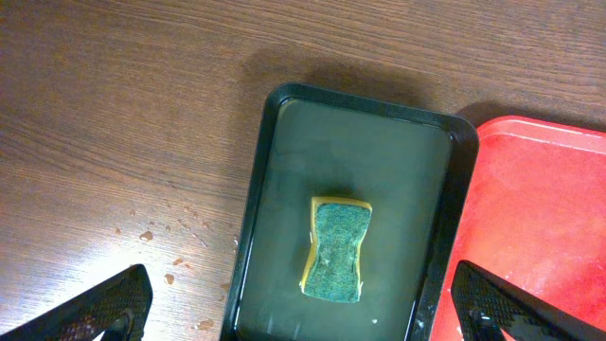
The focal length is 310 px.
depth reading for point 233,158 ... 315 millimeters
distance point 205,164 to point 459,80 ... 268 millimeters
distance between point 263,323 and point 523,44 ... 381 millimeters
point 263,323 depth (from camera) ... 319 millimeters
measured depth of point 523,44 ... 296 millimeters
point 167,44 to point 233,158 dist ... 134 millimeters
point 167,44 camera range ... 311 millimeters
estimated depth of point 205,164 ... 316 millimeters
